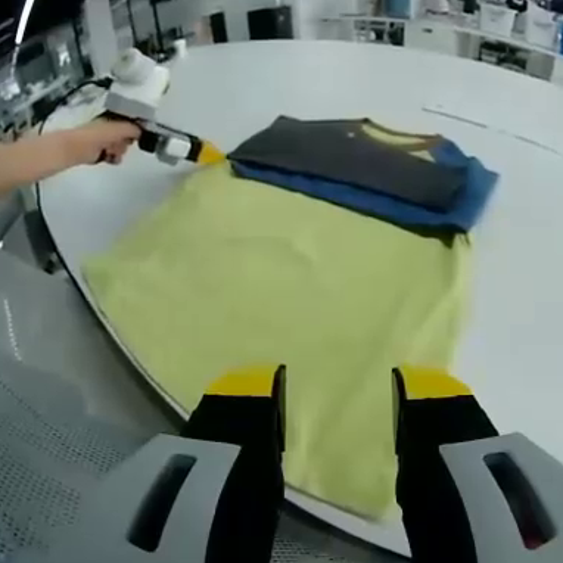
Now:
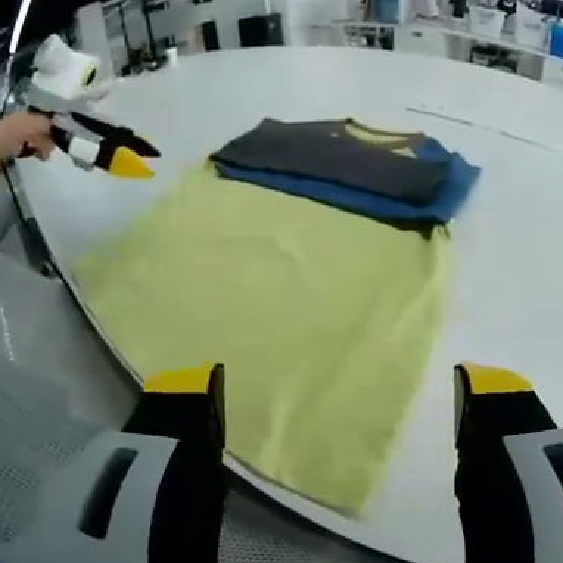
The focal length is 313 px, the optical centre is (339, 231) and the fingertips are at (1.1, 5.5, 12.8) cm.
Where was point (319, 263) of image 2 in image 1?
[339, 268]
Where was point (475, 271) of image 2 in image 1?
[494, 280]
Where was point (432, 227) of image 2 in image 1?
[453, 235]
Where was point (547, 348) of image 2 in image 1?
[559, 356]
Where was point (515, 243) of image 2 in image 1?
[532, 252]
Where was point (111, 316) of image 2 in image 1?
[123, 315]
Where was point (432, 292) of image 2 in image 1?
[453, 301]
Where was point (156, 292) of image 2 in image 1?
[171, 293]
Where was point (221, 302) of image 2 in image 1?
[239, 305]
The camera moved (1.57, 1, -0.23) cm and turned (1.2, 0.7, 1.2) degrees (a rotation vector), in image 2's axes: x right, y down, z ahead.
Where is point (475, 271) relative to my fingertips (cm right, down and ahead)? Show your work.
In image 1: (494, 280)
Lens distortion: too large to triangulate
Estimated depth ≈ 25.3 cm
Right of the camera ≈ 11.9 cm
Down from the camera ≈ 3.5 cm
From the fingertips = (right, down, depth) − fingertips = (11.9, 3.5, 25.3) − (1.1, 5.5, 12.8) = (10.8, -2.0, 12.5) cm
Between the fingers? no
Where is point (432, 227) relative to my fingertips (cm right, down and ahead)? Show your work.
In image 1: (453, 235)
Lens distortion: too large to triangulate
Estimated depth ≈ 28.6 cm
Right of the camera ≈ 8.8 cm
Down from the camera ≈ -0.3 cm
From the fingertips = (right, down, depth) − fingertips = (8.8, -0.3, 28.6) − (1.1, 5.5, 12.8) = (7.7, -5.8, 15.8) cm
Between the fingers? no
